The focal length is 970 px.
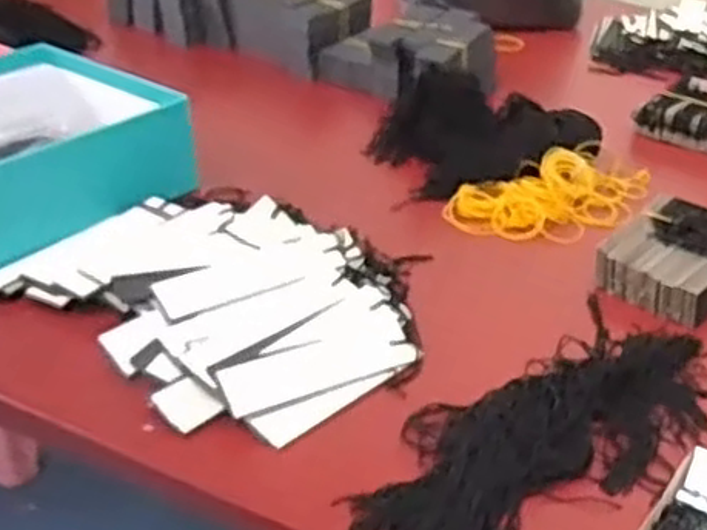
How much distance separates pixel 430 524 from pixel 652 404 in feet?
0.596

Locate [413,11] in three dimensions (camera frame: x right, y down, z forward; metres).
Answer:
(0.087, -0.330, 1.292)

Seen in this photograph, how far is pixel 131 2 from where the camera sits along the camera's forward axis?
4.031 feet

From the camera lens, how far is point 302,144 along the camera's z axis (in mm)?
1150

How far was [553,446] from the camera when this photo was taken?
0.580 m

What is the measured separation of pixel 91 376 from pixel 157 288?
6.9cm

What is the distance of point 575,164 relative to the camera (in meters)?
0.874

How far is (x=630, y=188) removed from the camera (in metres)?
0.891

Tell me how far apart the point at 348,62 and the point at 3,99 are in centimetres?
32.8

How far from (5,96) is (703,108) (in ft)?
2.150

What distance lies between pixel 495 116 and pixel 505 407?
1.260ft

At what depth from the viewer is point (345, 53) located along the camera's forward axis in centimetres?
109.9

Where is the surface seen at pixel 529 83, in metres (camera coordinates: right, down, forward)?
(0.220, -0.223, 1.182)

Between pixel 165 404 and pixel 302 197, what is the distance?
1.795 feet

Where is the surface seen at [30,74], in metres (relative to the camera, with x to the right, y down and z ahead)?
(-0.268, -0.166, 0.958)

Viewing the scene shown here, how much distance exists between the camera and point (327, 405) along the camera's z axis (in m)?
0.637

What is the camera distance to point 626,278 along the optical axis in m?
0.725

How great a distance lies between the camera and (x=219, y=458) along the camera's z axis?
61.7 cm
